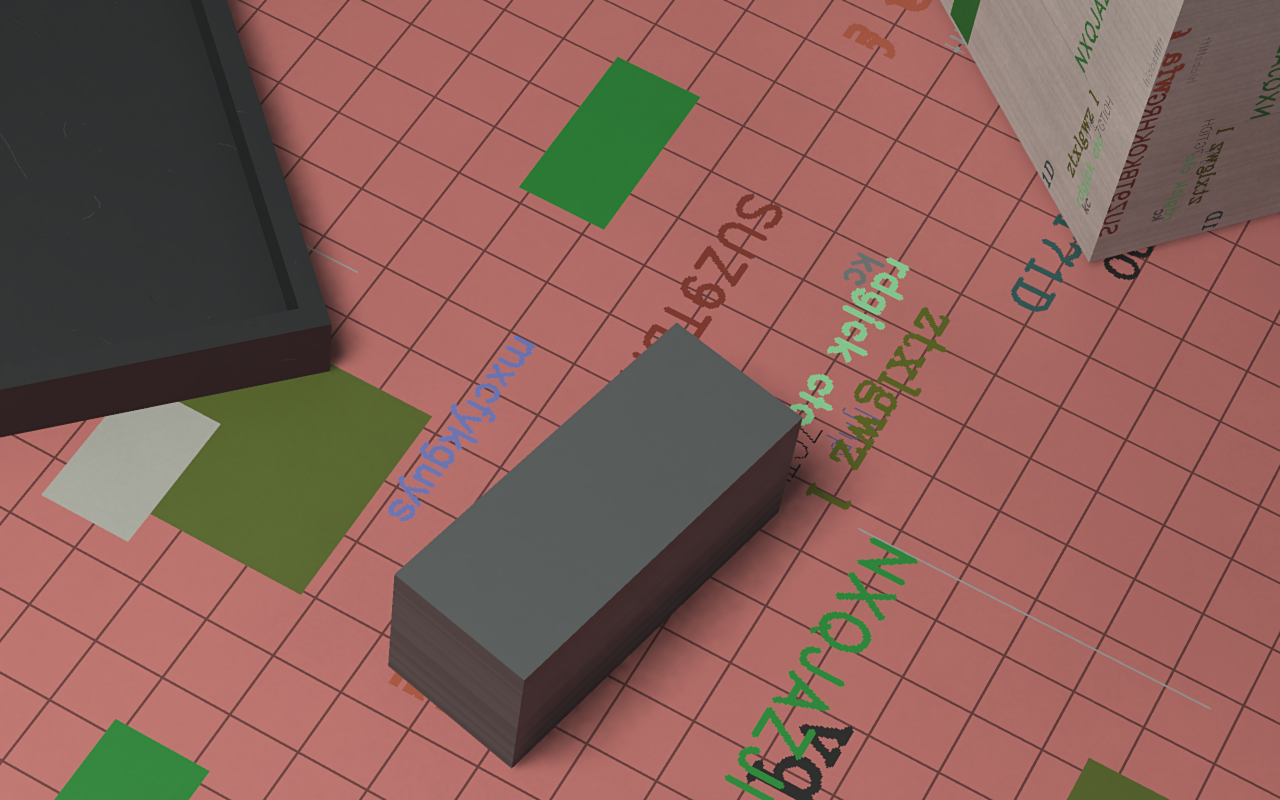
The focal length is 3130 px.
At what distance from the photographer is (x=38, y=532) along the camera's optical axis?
1.559 ft

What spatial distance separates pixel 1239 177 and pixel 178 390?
17.8 centimetres

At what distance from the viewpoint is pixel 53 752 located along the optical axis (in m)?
0.454

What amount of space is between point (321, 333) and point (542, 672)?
0.075 m

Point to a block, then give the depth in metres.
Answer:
[590, 543], 0.453 metres

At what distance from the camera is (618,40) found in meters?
0.543

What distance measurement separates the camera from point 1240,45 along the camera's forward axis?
1.597 feet

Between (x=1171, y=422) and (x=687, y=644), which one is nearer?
(x=687, y=644)

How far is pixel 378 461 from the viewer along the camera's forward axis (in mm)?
489

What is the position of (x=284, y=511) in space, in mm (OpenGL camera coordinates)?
(-55, -17, -482)

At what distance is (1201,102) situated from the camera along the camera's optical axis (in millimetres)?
496

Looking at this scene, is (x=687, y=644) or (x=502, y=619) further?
(x=687, y=644)

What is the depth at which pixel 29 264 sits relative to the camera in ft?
1.638

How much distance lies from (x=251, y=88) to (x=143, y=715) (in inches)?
4.36

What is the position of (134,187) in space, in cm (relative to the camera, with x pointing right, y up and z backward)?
(-8.2, 3.5, -51.0)

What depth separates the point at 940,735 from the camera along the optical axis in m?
0.471

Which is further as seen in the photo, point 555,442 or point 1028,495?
point 1028,495

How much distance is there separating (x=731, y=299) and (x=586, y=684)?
80 millimetres
